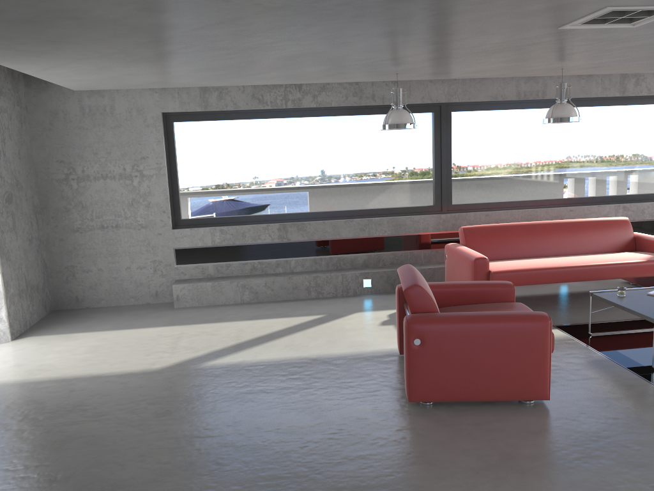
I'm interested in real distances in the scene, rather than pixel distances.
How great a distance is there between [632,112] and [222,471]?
7.48 metres

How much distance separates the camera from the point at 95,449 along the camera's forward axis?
3.75 m

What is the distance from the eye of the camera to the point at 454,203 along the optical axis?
7.91m

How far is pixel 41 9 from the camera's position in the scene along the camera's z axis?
2.85 metres

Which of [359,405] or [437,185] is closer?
[359,405]

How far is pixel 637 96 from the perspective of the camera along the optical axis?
7888 millimetres

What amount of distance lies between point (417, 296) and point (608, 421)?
152cm

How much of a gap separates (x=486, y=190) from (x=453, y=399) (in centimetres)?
446

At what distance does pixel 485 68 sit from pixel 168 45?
3.28m

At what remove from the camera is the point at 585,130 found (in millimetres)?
7964

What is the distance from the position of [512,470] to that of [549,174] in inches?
222

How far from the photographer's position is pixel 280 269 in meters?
7.63

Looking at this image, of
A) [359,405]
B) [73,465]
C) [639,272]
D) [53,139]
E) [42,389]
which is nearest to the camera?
[73,465]

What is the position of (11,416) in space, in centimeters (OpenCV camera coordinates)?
(-239, 130, 430)

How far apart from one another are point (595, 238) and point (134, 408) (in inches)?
227

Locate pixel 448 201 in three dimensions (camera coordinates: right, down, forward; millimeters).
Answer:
(1685, -606, 7845)

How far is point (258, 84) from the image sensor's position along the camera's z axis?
20.3 ft

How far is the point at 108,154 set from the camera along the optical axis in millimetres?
7153

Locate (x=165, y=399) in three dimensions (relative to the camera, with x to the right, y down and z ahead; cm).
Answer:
(-128, 122, 448)

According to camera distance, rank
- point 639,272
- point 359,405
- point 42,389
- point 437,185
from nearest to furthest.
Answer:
point 359,405, point 42,389, point 639,272, point 437,185

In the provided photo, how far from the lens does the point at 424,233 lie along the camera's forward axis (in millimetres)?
7775

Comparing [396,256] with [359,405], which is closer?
[359,405]

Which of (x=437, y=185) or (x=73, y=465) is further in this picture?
(x=437, y=185)
